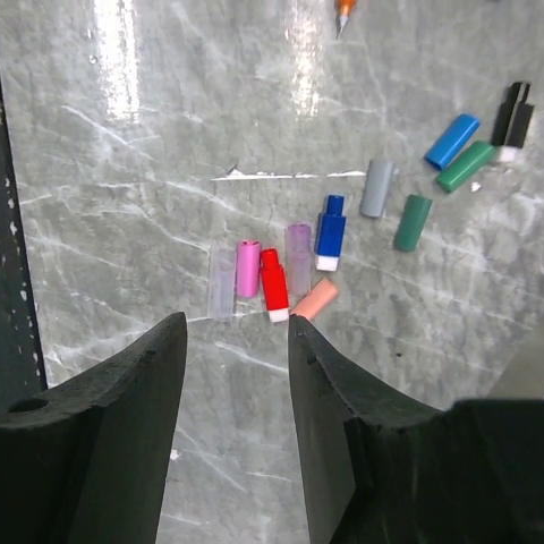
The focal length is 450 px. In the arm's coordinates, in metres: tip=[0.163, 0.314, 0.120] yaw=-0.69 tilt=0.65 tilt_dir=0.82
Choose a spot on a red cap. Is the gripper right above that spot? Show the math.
Red cap: pixel (271, 271)
Where the gripper would land: (234, 261)
Gap right in the picture: about 0.020 m
Gap up in the picture: about -0.005 m
Picture right, in the arm's axes = (cos(yaw), sin(yaw)) = (cos(-0.69), sin(-0.69)) = (0.771, -0.637)
Picture up, in the arm's axes = (-sin(yaw), cos(yaw)) = (0.637, 0.771)
Move = gap right * picture right + gap up * picture up = 0.020 * (0.771, -0.637) + (-0.005) * (0.637, 0.771) = (0.012, -0.017) m
Target = tip + move = (0.163, 0.314) + (0.012, -0.017) = (0.175, 0.297) m
Distance to move = sqrt(0.012^2 + (-0.017)^2) = 0.021 m
Lined up (within 0.02 m)? 0.021 >= 0.02, so no
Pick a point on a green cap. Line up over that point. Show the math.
Green cap: pixel (481, 152)
Where the gripper would land: (234, 261)
Gap right in the picture: about 0.131 m
Gap up in the picture: about 0.059 m
Picture right, in the arm's axes = (cos(yaw), sin(yaw)) = (cos(-0.69), sin(-0.69)) = (0.771, -0.637)
Picture up, in the arm's axes = (-sin(yaw), cos(yaw)) = (0.637, 0.771)
Move = gap right * picture right + gap up * picture up = 0.131 * (0.771, -0.637) + 0.059 * (0.637, 0.771) = (0.139, -0.038) m
Target = tip + move = (0.163, 0.314) + (0.139, -0.038) = (0.302, 0.276) m
Distance to move = sqrt(0.139^2 + (-0.038)^2) = 0.144 m
Lined up to begin with (within 0.02 m)? 0.144 >= 0.02, so no
